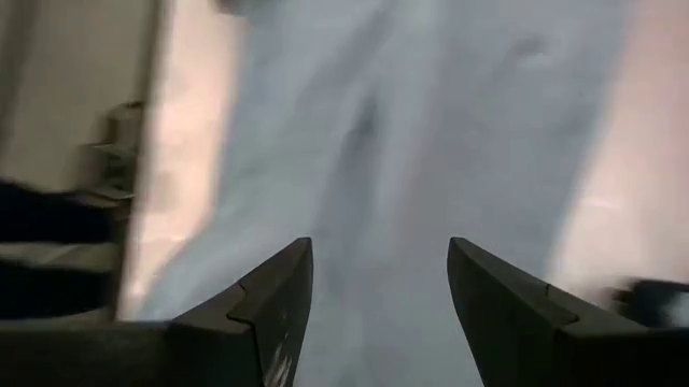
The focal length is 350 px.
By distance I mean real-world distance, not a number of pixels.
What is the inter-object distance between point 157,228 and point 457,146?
0.945 feet

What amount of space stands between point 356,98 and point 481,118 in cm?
11.1

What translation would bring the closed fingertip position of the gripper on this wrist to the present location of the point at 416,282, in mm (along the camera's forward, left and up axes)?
(163, -44, -50)

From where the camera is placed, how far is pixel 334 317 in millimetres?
278

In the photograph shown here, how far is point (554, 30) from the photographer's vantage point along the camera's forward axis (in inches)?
12.01

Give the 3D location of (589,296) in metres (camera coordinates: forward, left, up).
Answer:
(0.248, -0.175, -0.073)

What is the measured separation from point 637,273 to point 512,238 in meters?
0.086

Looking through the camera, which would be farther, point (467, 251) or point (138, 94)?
point (138, 94)

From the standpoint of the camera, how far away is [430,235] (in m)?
0.278

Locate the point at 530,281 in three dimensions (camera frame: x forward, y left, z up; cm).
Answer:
(7.5, -4.0, -1.9)

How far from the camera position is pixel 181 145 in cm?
35.5

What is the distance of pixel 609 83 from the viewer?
28.6 centimetres

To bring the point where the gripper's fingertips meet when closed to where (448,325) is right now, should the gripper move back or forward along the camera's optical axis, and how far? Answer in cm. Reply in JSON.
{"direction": "forward", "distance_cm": 15.0}

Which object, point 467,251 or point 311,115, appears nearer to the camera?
point 467,251

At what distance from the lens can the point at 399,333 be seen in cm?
26.4

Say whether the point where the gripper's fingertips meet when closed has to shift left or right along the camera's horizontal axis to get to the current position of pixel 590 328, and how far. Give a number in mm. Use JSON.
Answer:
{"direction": "right", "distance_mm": 30}

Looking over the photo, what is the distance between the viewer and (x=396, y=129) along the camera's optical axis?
305mm

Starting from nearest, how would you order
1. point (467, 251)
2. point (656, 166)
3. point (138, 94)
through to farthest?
point (467, 251) → point (656, 166) → point (138, 94)

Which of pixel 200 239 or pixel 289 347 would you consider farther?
pixel 200 239

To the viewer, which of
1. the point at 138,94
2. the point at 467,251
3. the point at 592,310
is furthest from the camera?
the point at 138,94

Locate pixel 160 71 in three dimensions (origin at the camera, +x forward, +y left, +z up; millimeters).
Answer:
(387, 209, 139)

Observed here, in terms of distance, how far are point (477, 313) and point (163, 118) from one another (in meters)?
0.380

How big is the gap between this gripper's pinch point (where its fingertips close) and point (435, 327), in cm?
18.1

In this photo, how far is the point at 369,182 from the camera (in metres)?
0.300

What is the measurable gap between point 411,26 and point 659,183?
9.51 inches

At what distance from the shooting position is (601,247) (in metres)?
0.256

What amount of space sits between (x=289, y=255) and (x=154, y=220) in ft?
0.995
